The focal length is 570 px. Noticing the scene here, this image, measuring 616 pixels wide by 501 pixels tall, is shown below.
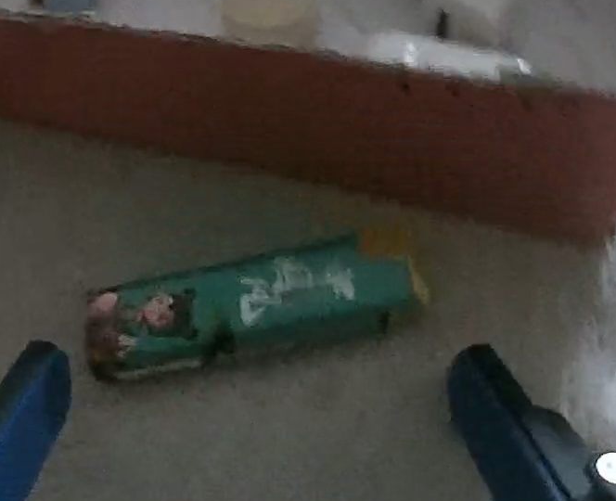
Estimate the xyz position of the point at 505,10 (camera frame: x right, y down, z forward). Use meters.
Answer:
(0.059, -0.068, 0.149)

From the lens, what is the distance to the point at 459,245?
5.55 inches

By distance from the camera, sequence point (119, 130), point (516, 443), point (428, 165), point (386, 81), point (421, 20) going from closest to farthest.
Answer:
point (516, 443), point (386, 81), point (428, 165), point (119, 130), point (421, 20)

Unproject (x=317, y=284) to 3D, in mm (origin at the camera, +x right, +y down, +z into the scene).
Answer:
(2, 8, 126)

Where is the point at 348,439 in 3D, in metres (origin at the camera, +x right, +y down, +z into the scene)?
(0.009, 0.041, 0.119)

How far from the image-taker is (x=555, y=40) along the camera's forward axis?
6.81 inches

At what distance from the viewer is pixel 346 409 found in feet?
0.403

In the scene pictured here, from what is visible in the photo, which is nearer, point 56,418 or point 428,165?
point 56,418

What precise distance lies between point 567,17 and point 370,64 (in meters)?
0.121

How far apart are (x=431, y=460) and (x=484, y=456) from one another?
0.073ft

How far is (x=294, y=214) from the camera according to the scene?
14.6 centimetres

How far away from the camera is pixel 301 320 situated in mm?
124

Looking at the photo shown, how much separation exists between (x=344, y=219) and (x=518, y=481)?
0.082 metres

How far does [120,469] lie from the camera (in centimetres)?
11.6

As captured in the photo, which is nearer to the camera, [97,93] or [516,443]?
[516,443]

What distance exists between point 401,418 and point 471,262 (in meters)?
0.043

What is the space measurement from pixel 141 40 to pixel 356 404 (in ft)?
0.306

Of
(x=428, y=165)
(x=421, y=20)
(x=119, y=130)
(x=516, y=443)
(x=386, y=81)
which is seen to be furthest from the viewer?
(x=421, y=20)

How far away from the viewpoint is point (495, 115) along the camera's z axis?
0.110 m

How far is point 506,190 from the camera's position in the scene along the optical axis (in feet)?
0.426

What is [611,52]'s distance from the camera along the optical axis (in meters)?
0.161

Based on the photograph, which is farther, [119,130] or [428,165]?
[119,130]

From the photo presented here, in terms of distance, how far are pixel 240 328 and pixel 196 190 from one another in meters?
0.046
